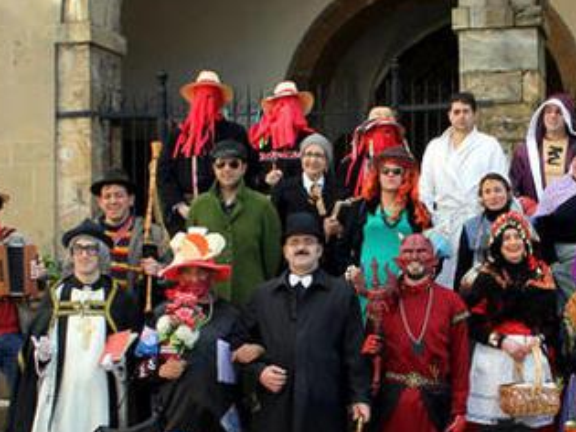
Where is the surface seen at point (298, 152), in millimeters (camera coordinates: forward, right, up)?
(7815, 63, 355)

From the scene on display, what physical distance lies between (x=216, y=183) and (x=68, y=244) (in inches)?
34.7

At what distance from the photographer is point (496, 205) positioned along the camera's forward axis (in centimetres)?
671

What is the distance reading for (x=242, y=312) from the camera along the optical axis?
6.46 m

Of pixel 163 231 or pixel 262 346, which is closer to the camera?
pixel 262 346

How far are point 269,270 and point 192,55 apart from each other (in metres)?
7.54

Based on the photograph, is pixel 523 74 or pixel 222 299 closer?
pixel 222 299

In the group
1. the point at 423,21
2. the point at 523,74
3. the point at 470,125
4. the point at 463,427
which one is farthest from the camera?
the point at 423,21

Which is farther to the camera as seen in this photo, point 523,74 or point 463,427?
point 523,74

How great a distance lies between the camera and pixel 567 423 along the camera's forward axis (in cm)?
612

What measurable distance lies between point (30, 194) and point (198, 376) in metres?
4.46

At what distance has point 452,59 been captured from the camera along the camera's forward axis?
1467 centimetres

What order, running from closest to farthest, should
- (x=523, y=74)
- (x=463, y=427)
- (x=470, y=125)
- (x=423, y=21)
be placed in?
(x=463, y=427)
(x=470, y=125)
(x=523, y=74)
(x=423, y=21)

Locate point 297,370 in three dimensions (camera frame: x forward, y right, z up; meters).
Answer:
(6.22, 0.04, -0.69)

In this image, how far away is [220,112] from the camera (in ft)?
26.3

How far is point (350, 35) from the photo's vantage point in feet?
46.3

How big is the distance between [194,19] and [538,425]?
355 inches

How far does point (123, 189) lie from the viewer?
7.22 metres

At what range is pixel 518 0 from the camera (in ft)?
31.7

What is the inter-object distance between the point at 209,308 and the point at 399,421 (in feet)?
3.39

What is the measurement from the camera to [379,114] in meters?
7.58

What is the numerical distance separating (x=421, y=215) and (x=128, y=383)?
1651 millimetres

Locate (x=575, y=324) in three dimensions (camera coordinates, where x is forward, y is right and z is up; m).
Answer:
(6.23, 1.31, -0.50)
